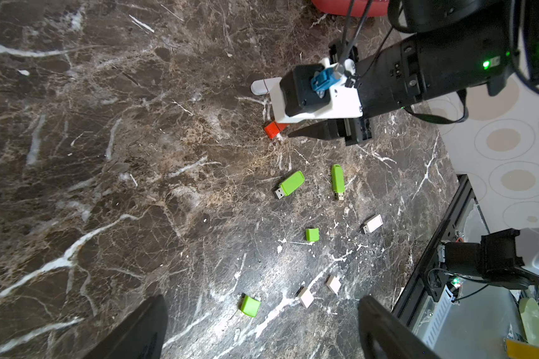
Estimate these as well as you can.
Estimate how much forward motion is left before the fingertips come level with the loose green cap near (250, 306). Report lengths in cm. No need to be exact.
9 centimeters
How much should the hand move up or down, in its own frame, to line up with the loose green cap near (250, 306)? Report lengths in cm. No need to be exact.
down: 13 centimeters
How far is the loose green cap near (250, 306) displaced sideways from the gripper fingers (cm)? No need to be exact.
left: 1 centimeter
